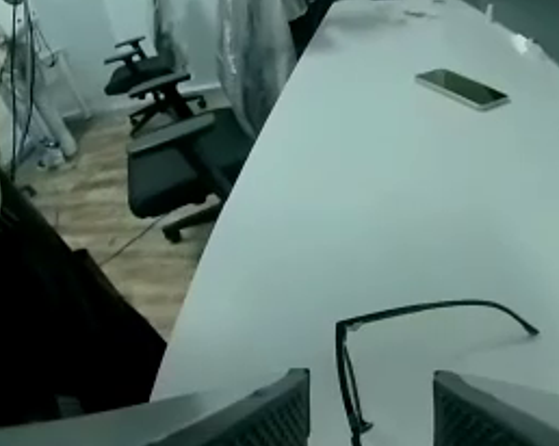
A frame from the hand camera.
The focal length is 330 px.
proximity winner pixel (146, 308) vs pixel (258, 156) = pixel (258, 156)
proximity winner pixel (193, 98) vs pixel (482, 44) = pixel (482, 44)
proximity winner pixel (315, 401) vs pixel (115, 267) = pixel (315, 401)
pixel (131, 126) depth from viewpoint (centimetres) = 236
